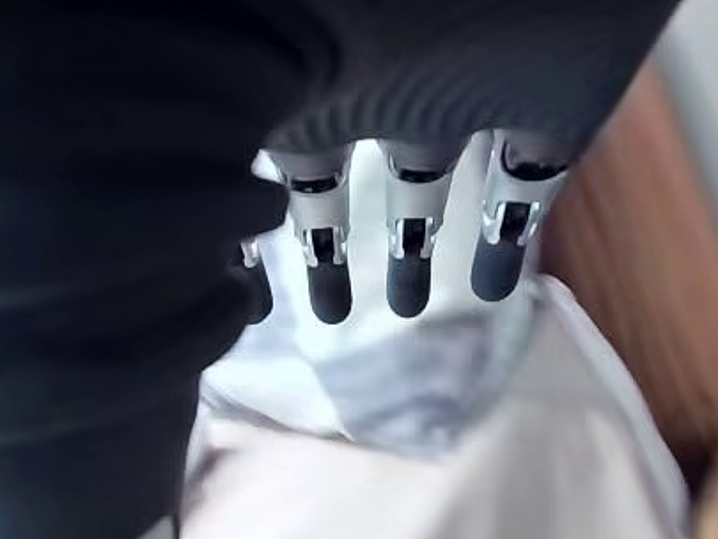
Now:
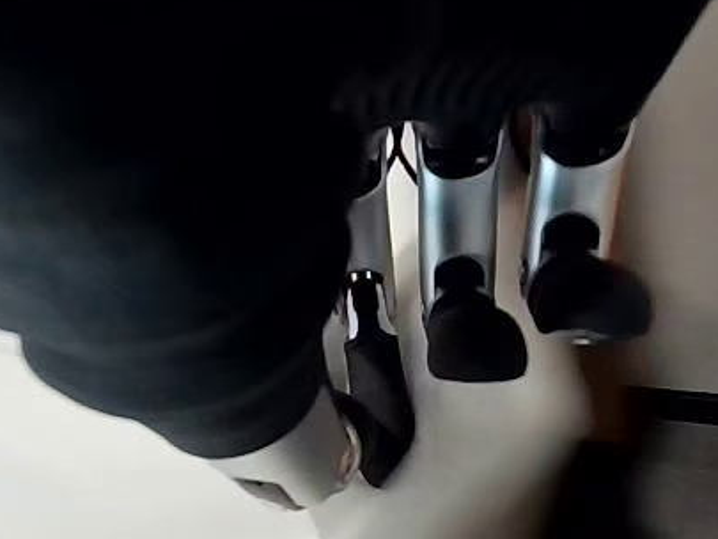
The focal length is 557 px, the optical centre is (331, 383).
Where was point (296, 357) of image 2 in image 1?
on the gripper
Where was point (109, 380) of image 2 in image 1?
on the gripper
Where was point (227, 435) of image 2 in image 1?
on the gripper
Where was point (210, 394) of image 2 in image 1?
on the gripper
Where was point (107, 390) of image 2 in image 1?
on the gripper
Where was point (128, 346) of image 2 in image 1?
on the gripper
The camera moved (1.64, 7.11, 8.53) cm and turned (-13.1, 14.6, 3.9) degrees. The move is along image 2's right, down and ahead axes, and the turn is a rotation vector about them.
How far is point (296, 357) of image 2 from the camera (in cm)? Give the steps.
Match in image 1: it moves with the camera, so can't triangulate
Depth ≈ 8.9 cm
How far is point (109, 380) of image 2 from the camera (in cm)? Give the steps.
Match in image 1: it moves with the camera, so can't triangulate
Depth ≈ 8.2 cm
